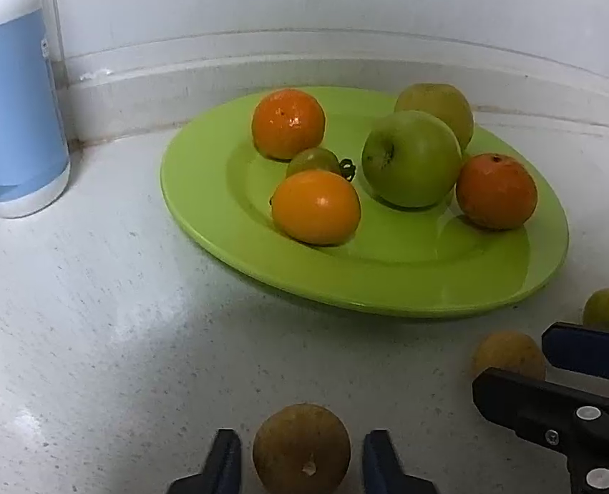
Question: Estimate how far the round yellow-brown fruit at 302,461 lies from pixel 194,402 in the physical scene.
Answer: 5.1 centimeters

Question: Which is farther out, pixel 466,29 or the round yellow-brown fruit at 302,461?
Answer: pixel 466,29

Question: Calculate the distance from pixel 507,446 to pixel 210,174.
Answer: 18.2 centimeters

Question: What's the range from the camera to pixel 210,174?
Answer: 21.8 centimeters

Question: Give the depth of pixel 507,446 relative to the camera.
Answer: 13.1 centimeters

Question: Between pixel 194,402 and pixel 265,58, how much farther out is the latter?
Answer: 15.8 centimeters

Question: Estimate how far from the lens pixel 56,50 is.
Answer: 24.1 centimeters

